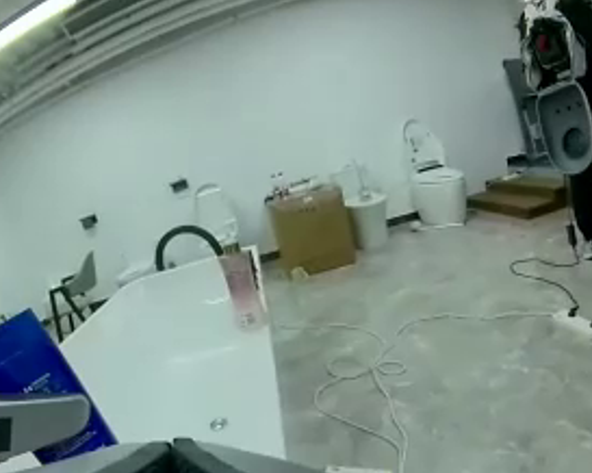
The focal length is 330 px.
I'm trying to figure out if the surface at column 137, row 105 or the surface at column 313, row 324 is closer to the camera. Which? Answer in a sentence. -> The surface at column 313, row 324 is closer.
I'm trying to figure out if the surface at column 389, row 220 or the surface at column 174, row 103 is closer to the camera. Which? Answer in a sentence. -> The surface at column 174, row 103 is closer.
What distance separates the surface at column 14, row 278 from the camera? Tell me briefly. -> Close to 2.67 meters.
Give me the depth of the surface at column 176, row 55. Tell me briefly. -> Depth: 2.97 meters.
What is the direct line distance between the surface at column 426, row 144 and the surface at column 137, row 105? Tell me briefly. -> Around 2.87 meters, point to point.
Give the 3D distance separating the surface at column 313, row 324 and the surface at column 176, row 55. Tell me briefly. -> Straight line: 2.83 meters.
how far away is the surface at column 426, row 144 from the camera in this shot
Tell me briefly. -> Depth: 3.40 meters.
